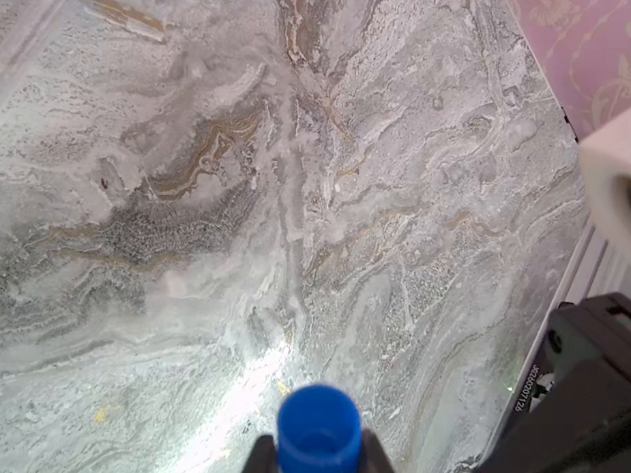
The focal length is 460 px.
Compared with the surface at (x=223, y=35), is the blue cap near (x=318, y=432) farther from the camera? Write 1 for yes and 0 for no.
0

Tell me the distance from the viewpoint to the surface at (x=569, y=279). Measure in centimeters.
47.1 cm

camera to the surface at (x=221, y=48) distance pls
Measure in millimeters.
270 mm

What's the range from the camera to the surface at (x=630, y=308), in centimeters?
15.3 cm

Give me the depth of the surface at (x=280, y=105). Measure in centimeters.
29.2 cm

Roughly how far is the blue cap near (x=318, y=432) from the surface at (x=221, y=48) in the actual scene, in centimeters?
23.6 cm

